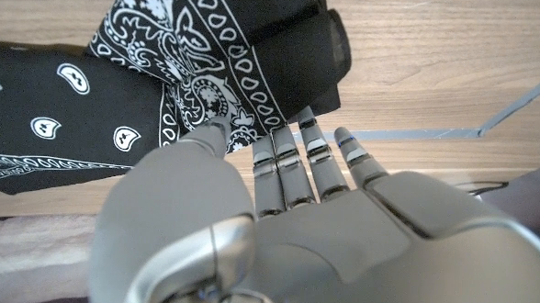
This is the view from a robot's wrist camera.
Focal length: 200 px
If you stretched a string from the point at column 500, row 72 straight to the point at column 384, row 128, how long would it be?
10.4cm
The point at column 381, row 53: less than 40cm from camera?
yes
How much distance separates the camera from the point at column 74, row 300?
36.8cm
